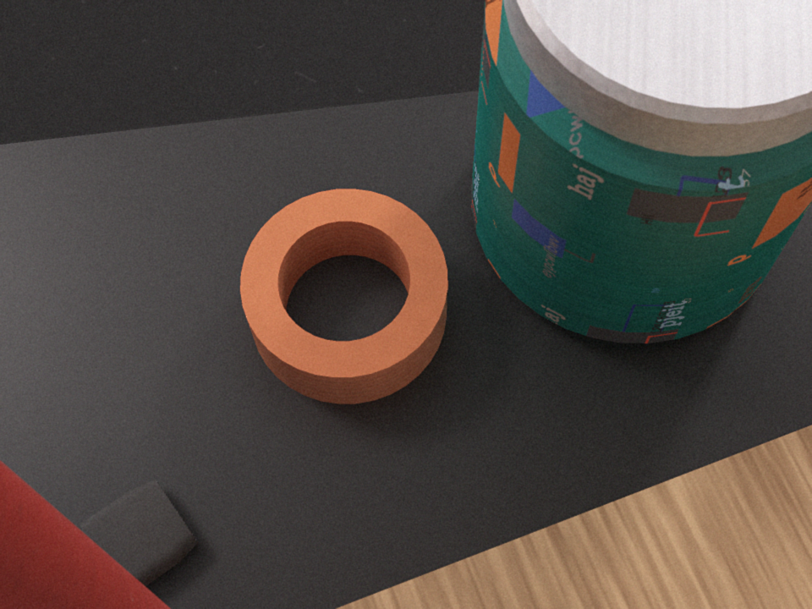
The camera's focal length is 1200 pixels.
Q1. Could you check which is nearer to the camera, the point at (642, 52) or the plug at (141, 532)?
A1. the point at (642, 52)

Q2. What is the distance between the camera and the point at (652, 365)?
A2. 11.8 inches

Q3. Checking: how far is the plug at (141, 532) from the point at (599, 42)?
A3. 5.9 inches

Q4. Work out how far the point at (753, 526) is from the point at (674, 294).
A4. 2.2 inches

Q5. Depth-wise, which is further back, the point at (390, 88) or the point at (748, 232)?
A5. the point at (390, 88)

Q6. Report the depth value at the point at (674, 294).
A6. 10.6 inches

